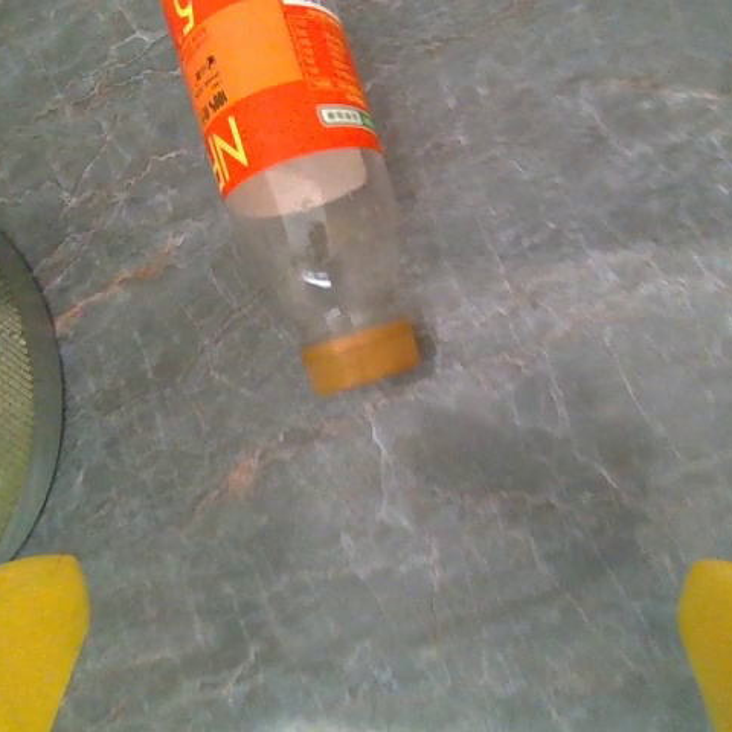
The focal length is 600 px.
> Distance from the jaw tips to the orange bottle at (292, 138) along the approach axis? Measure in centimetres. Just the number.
12.7
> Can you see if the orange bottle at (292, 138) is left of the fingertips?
yes
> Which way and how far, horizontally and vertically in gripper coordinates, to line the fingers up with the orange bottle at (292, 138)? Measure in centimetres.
left 2.8 and up 5.4
